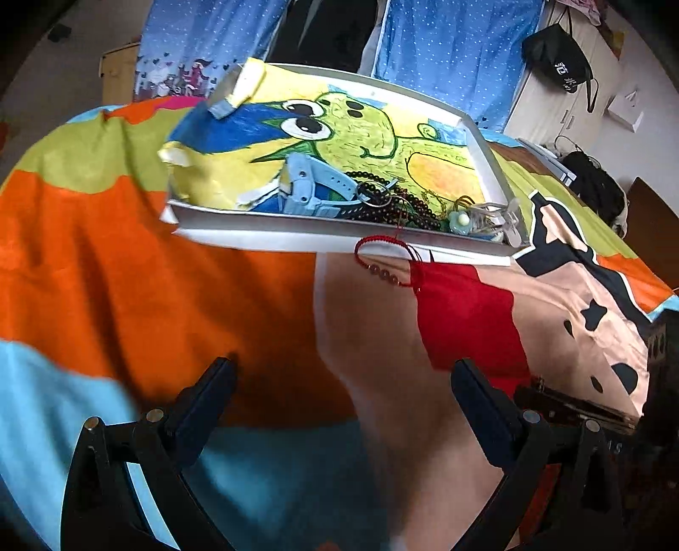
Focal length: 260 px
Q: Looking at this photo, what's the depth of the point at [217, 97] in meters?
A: Roughly 0.203 metres.
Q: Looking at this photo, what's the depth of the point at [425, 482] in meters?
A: Roughly 0.099 metres.
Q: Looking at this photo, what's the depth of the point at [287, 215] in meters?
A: Roughly 0.163 metres.
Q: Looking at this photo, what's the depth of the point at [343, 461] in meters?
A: Roughly 0.100 metres.
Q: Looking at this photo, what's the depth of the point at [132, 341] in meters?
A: Roughly 0.102 metres.
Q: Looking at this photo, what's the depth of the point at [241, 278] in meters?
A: Roughly 0.160 metres.
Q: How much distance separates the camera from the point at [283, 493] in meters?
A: 0.085 metres.
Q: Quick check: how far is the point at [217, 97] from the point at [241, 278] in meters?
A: Best guess: 0.215 metres.
